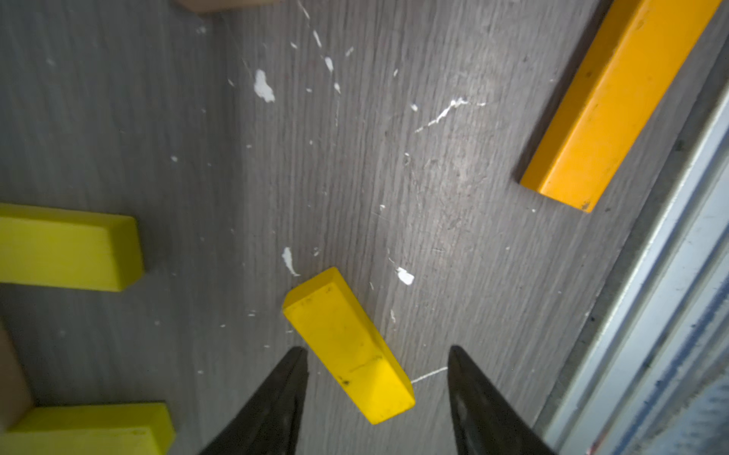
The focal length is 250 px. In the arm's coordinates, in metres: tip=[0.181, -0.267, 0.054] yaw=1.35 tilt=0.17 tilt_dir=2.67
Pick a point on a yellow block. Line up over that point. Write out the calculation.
Yellow block: at (346, 342)
Spot straight below the gripper: (367, 294)
Offset right in the image ≈ -0.011 m
Offset up in the image ≈ -0.016 m
Image right, in the arm's axes = (cos(yaw), sin(yaw)) = (cos(1.35), sin(1.35)) = (0.219, 0.976)
Image up, in the arm's axes = (-sin(yaw), cos(yaw)) = (-0.976, 0.219)
Move = offset right × image right + offset up × image up = -0.011 × (0.219, 0.976) + (-0.016) × (-0.976, 0.219) = (0.013, -0.014) m
Goal = tip + move = (0.181, -0.267) + (0.013, -0.014) = (0.194, -0.281) m
Distance to move = √(0.013² + (-0.014)²) = 0.019 m
Lined up before moving (within 0.02 m)? 0.019 < 0.02, so yes
